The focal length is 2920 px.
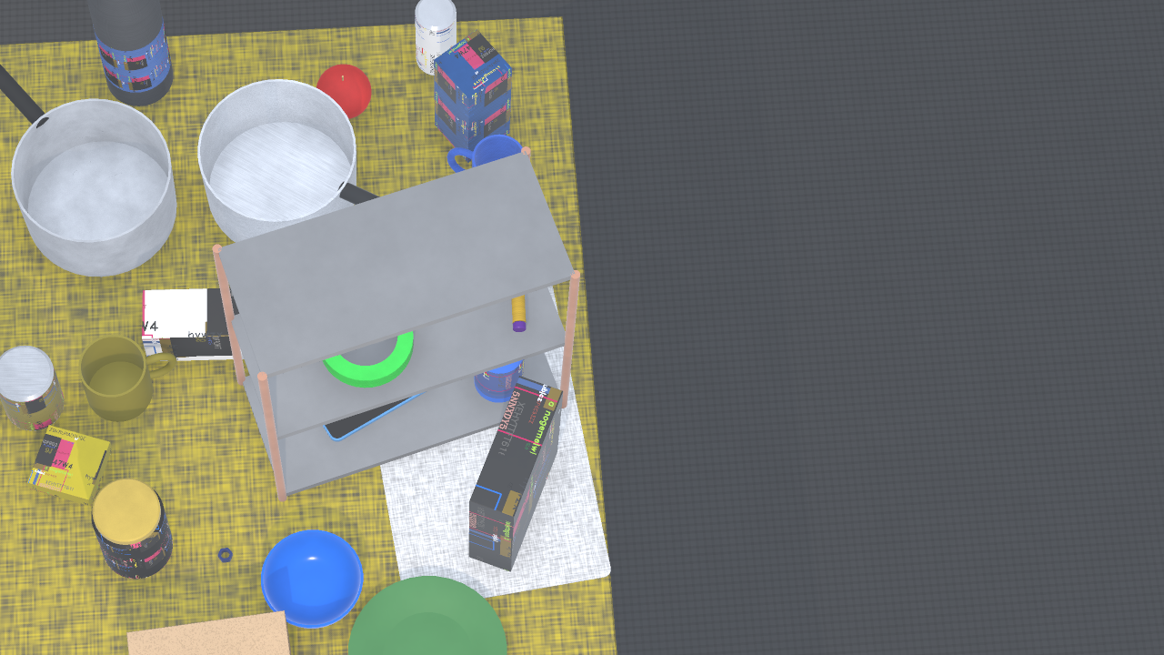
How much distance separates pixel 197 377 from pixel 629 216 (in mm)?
1171

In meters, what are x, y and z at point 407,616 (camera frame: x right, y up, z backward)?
(-0.214, -0.354, -3.583)

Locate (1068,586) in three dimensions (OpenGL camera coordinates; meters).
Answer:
(0.748, -0.397, -4.487)

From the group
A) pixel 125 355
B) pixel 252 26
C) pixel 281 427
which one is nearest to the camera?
pixel 281 427

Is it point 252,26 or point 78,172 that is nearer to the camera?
point 78,172

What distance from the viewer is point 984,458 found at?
4.561 m

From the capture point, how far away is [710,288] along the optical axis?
15.262 ft

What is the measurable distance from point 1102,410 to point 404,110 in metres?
1.358

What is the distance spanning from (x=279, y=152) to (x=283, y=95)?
88mm

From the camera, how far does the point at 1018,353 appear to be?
15.193 feet

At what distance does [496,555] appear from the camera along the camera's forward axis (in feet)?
11.721

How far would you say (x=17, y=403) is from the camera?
3.568m

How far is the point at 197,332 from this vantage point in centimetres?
363.5

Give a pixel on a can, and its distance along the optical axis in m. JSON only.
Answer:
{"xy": [434, 31], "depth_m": 3.753}

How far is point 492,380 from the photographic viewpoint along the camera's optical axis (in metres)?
3.619

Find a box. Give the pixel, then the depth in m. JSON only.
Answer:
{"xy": [472, 92], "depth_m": 3.657}

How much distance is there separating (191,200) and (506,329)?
53.0cm

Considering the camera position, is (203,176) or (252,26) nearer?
(203,176)

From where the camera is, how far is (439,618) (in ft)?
11.759
